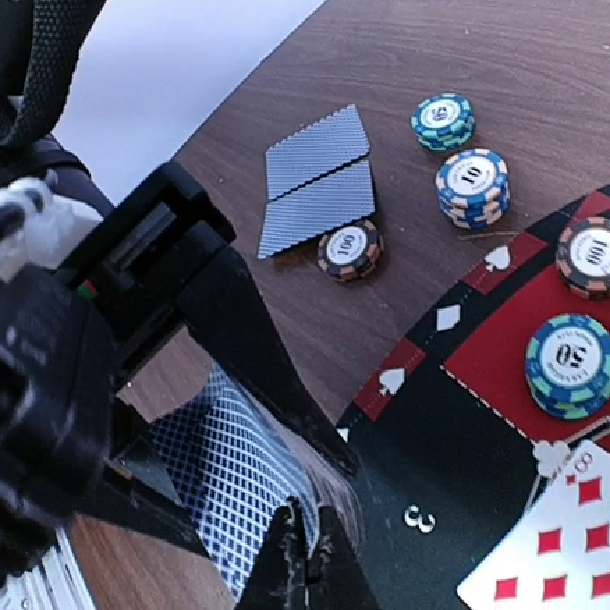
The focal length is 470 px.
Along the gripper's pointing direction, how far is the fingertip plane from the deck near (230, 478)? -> That'd be 28 mm.
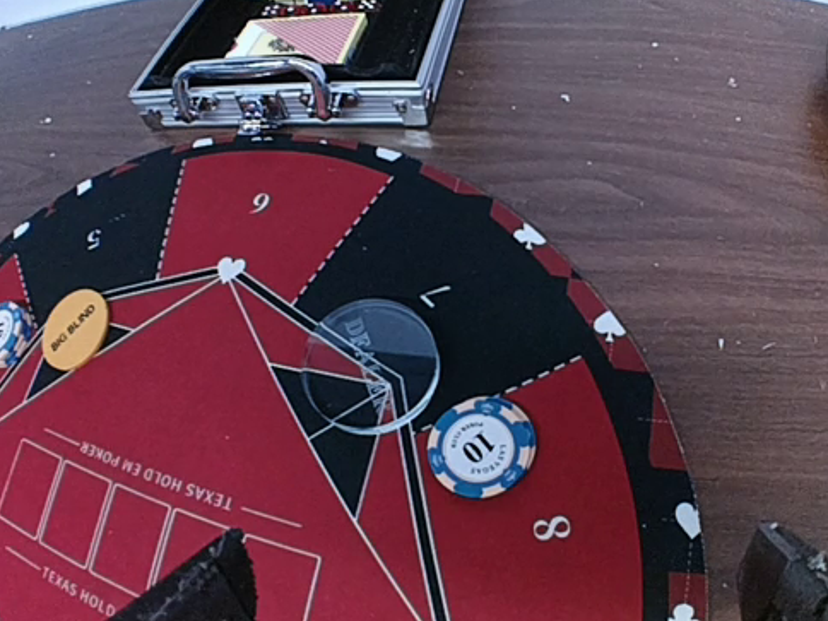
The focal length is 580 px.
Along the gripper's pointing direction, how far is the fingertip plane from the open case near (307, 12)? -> That'd be 349 mm.
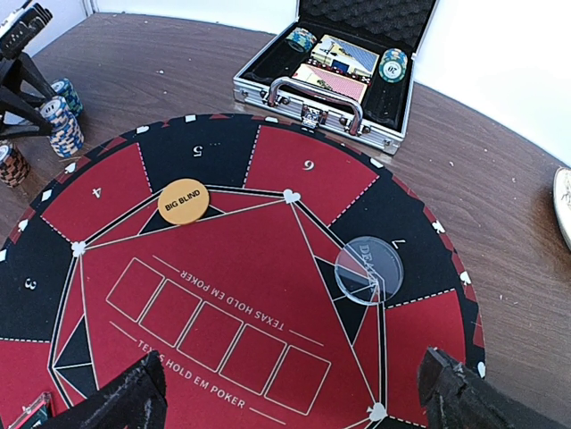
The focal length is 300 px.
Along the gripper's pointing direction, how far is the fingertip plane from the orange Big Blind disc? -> That'd be 183 mm.
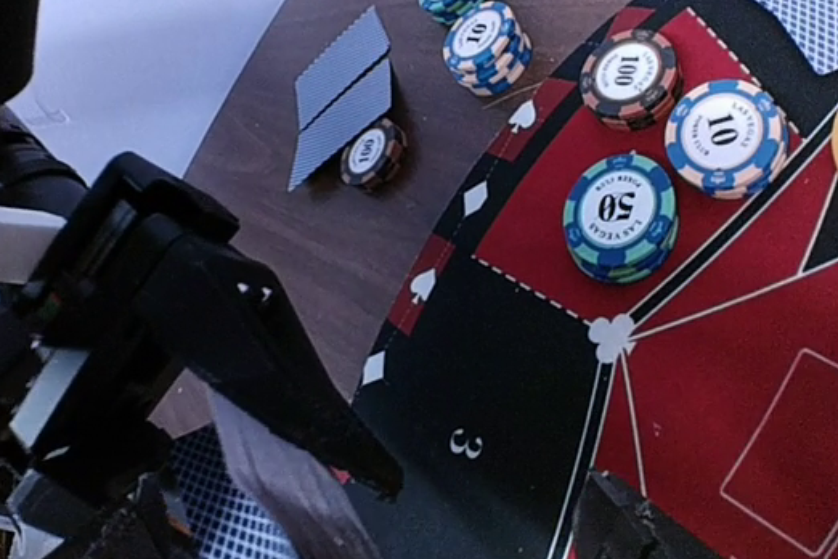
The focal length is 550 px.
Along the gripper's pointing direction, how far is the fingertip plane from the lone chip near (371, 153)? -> That'd be 209 mm.
